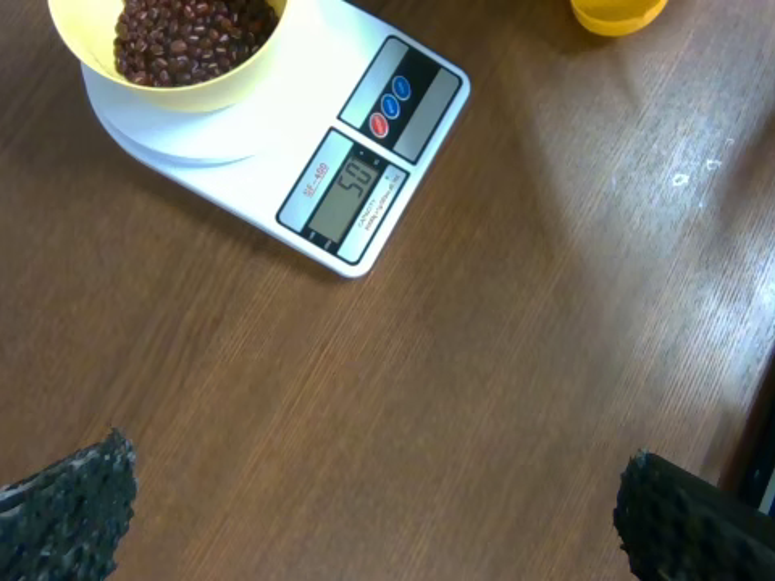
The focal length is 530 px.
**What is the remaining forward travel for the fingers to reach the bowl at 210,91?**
207 mm

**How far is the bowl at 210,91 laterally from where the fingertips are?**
Left: 87 mm

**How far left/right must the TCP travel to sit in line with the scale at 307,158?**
Left: 46 mm

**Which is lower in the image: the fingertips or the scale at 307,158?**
The fingertips

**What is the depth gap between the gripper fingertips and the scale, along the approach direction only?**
243 mm

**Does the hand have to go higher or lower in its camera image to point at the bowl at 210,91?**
Up

